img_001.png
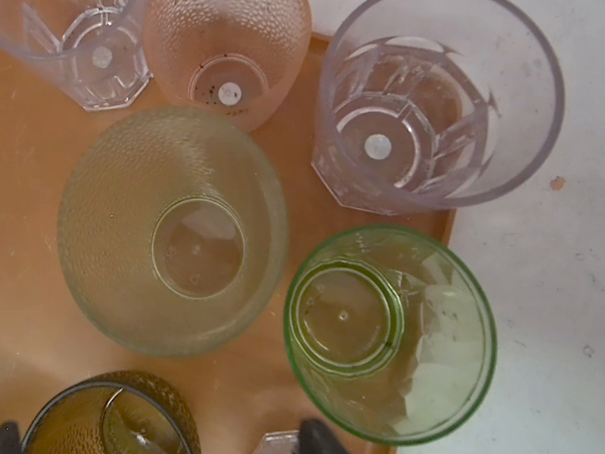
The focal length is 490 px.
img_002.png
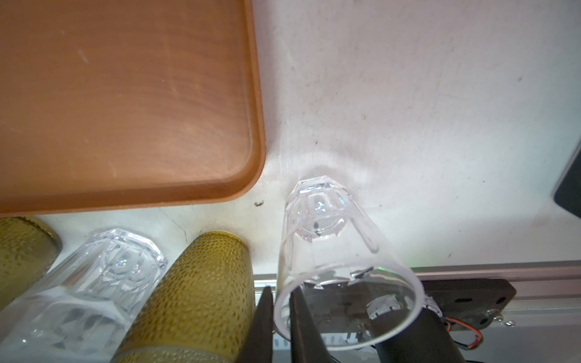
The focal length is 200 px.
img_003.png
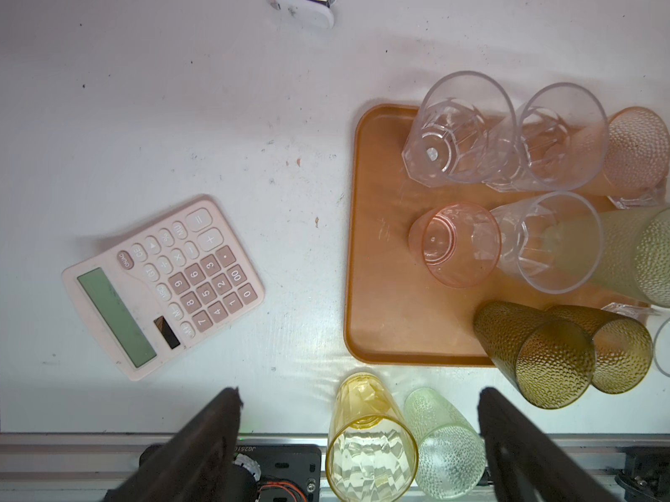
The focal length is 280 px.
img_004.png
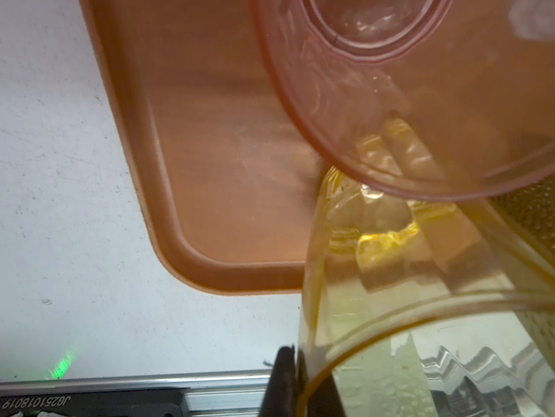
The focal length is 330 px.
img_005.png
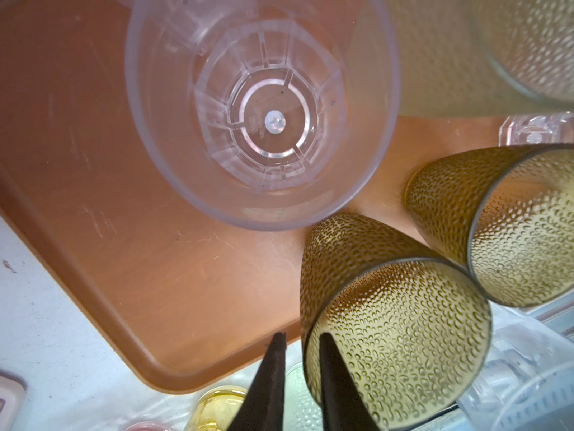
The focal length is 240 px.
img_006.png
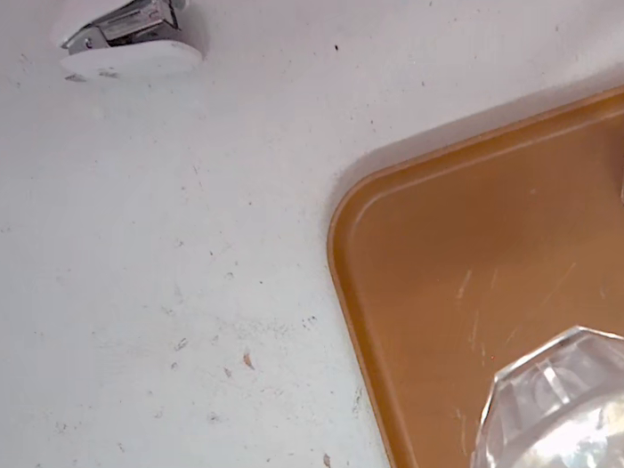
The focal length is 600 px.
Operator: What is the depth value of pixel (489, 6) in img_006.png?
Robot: Approx. 27.5 centimetres
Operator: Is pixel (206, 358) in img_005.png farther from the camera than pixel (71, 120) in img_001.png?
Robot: No
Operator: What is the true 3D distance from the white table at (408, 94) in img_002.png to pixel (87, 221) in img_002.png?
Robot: Approx. 23.8 centimetres
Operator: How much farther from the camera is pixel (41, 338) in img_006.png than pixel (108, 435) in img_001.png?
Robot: 9.5 centimetres
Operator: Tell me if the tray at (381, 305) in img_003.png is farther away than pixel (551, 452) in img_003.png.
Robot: Yes
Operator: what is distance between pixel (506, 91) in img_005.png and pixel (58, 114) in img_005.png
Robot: Approx. 22.2 centimetres
